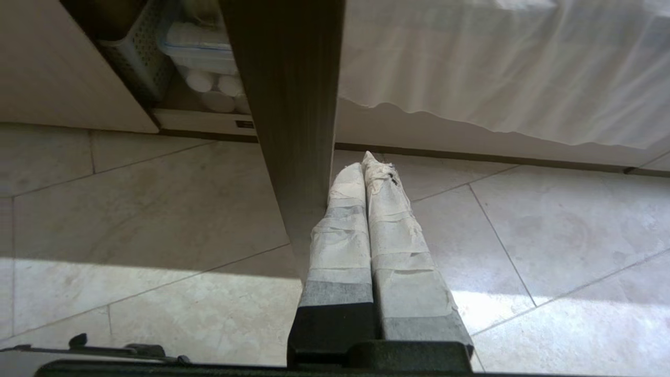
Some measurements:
Estimate the distance between the camera and the white-draped table at (497, 68). (Unit: inches)
roughly 23.5 inches

Taking 46 inches as the threshold, is pixel (91, 173) beyond it from the camera? (Y/N)
N

Roughly how far is the white-draped table at (497, 68) from pixel (264, 260) in the actual scene (inches)?
roughly 25.1 inches

Give me the range from the camera to pixel (624, 21). (Unit: inches)
roughly 20.2 inches

Please identify which of pixel (242, 139) and pixel (264, 260) is nearest the camera.
pixel (264, 260)

need distance pixel (214, 331) to pixel (628, 86)
(Unit: inches)
roughly 37.9 inches

What's the camera depth reading for pixel (628, 86) (inches)?
roughly 24.0 inches

At what distance from the camera does pixel (34, 268) appear (inches)?
roughly 30.1 inches

